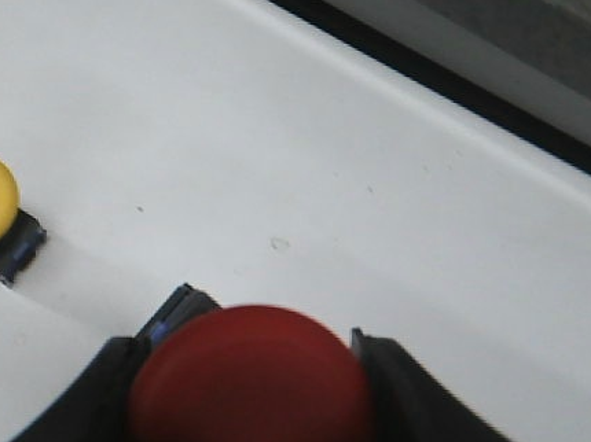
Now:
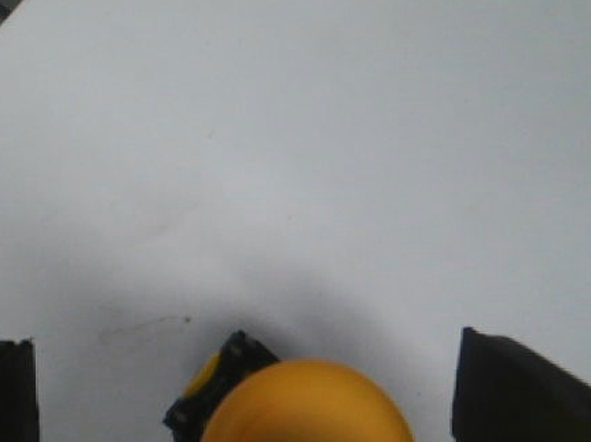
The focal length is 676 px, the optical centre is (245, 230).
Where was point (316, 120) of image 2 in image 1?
[8, 76]
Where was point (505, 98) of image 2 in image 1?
[130, 50]
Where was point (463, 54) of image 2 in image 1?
[101, 27]
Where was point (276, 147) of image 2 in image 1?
out of view
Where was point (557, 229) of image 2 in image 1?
[172, 122]
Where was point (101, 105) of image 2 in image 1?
out of view
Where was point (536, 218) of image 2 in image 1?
[158, 117]
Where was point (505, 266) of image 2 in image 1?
[140, 147]
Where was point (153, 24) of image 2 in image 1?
out of view
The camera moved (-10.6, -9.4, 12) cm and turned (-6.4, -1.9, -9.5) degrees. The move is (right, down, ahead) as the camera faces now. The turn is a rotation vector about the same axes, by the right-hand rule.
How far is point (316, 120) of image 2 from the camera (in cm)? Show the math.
Match in image 1: (8, 76)
Lens distortion: small
Corrected for the turn = (8, 76) rotated by (6.4, 1.9, 9.5) degrees = (60, -40)
Disparity in x = 60 - 316 = -256 px
Pixels from centre = 60 - 245 = -185 px
Depth = (focal length · move right - pixels from centre · move ahead) / disparity = (676 · (-10.6) - (-185) · 12) / (-256) = (-7165.6 - (-2220)) / (-256) = -4945.6 / (-256) = 19.3 cm
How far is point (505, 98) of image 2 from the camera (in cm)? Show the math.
Match in image 1: (130, 50)
Lens distortion: small
Corrected for the turn = (130, 50) rotated by (6.4, 1.9, 9.5) degrees = (188, -48)
Disparity in x = 188 - 505 = -317 px
Pixels from centre = 188 - 245 = -57 px
Depth = (focal length · move right - pixels from centre · move ahead) / disparity = (676 · (-10.6) - (-57) · 12) / (-317) = (-7165.6 - (-684)) / (-317) = -6481.6 / (-317) = 20.4 cm
